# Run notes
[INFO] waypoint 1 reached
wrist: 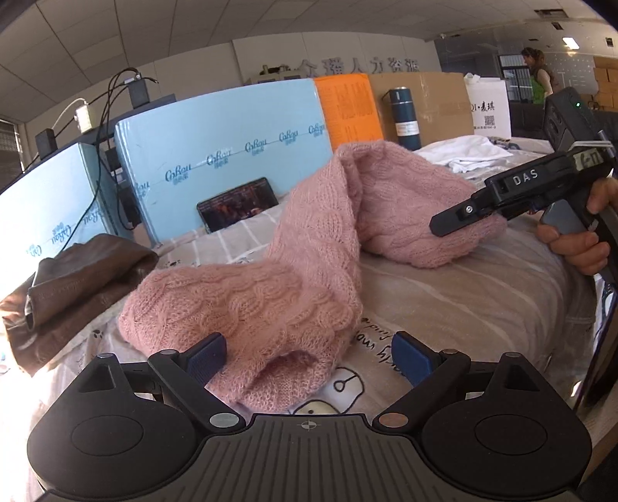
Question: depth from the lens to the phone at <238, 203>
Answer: 55.7 cm or so.

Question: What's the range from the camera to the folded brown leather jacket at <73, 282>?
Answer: I'd say 25.6 cm.

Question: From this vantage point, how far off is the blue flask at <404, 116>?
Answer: Estimated at 71.6 cm.

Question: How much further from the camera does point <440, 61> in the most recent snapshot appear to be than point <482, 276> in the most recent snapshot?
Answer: My estimate is 466.8 cm.

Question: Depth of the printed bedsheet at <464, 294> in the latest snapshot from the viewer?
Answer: Estimated at 19.3 cm.

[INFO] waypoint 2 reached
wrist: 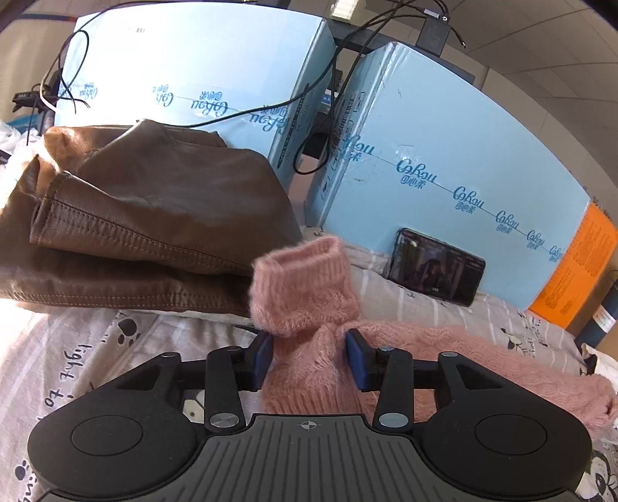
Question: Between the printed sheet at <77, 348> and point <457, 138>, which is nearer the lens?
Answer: The nearer one is the printed sheet at <77, 348>.

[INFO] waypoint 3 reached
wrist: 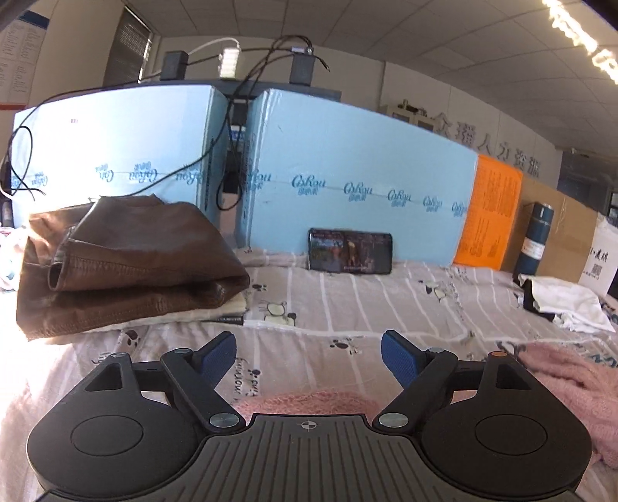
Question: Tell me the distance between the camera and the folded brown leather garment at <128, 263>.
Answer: About 21.3 cm from the camera.

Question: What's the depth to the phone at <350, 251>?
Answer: Roughly 48.8 cm from the viewpoint.

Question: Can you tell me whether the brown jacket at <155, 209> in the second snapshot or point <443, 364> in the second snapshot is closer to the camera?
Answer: Looks like point <443, 364> in the second snapshot.

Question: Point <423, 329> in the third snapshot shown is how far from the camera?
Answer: I'd say 33.6 cm.

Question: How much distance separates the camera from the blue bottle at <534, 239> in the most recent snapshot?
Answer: About 59.0 cm.

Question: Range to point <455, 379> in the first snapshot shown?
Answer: Close to 7.7 cm.

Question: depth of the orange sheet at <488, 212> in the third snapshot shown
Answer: 63.7 cm, roughly.

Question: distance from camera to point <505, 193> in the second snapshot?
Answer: Somewhere near 33.3 cm.

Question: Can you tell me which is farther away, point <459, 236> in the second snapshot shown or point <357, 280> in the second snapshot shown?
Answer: Farther: point <459, 236> in the second snapshot shown

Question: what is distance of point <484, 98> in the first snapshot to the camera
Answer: Point <484, 98> in the first snapshot sits about 84.9 cm away.

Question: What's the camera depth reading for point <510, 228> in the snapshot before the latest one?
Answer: Estimated at 36.2 cm.

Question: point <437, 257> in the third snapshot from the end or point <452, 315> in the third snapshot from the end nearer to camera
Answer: That would be point <452, 315> in the third snapshot from the end.

